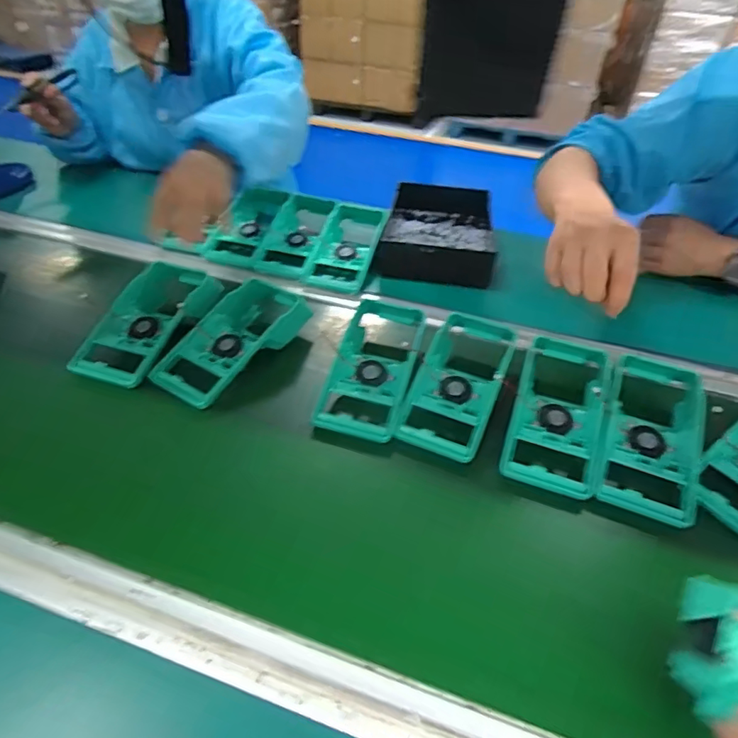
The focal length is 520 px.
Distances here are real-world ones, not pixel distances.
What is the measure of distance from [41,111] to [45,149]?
169 millimetres

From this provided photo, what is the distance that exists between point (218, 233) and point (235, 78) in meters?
0.278

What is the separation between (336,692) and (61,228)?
40.12 inches

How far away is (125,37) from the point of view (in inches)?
34.15

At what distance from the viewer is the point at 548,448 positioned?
48.4 centimetres

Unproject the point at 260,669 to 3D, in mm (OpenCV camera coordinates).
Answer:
(-69, 192, 329)

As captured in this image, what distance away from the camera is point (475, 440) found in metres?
0.483

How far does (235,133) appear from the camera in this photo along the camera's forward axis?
1.961 feet

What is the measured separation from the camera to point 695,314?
2.489 ft

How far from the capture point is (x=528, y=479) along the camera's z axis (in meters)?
0.465

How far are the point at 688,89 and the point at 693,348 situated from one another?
0.343 metres

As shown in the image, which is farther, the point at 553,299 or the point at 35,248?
the point at 35,248

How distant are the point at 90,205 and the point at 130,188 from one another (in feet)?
0.438

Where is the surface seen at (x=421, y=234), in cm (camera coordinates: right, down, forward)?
(8.3, -21.4, 82.2)

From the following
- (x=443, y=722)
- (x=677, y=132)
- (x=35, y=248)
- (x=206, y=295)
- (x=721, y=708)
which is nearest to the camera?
(x=721, y=708)

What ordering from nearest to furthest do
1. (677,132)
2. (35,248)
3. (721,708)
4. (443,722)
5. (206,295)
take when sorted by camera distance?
(721,708)
(443,722)
(206,295)
(677,132)
(35,248)

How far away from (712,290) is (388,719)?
75.0cm

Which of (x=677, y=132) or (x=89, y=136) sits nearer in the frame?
(x=677, y=132)

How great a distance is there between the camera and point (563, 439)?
1.591 ft

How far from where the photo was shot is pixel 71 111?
88.3cm

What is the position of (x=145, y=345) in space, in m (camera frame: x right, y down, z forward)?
(-0.250, -0.027, 0.577)

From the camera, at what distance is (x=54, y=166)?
0.991 m
